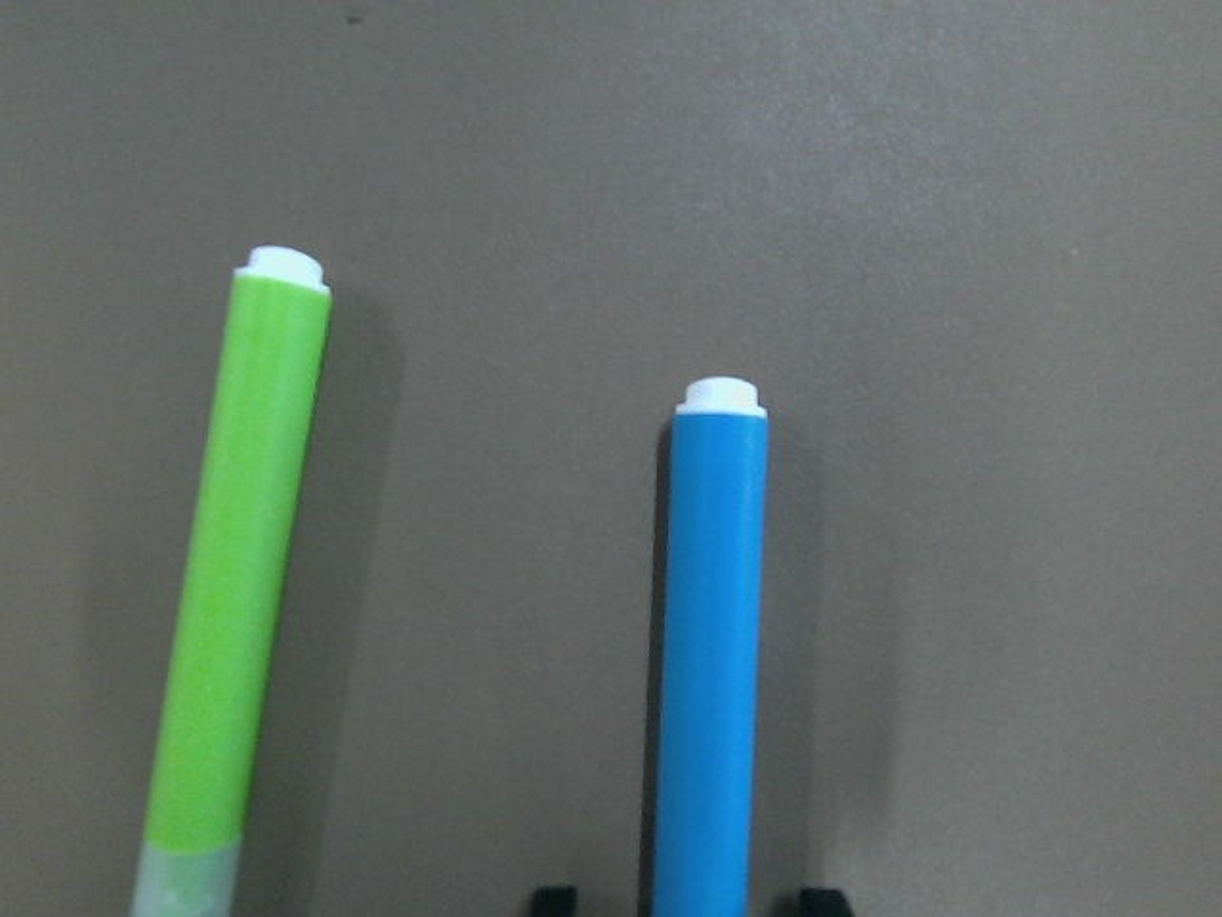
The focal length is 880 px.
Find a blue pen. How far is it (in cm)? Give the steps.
Location: (716, 650)
Opposite edges: (663, 645), (756, 649)
Size in the image = sqrt((756 - 663)^2 + (649 - 645)^2) = 93 px
Physical size: about 1.5 cm
Distance from the camera = focal length * physical size / size in the image = 880 * 1.5 / 93 = 14.2 cm
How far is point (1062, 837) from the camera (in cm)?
15.5
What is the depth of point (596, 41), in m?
0.157
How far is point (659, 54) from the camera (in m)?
0.157
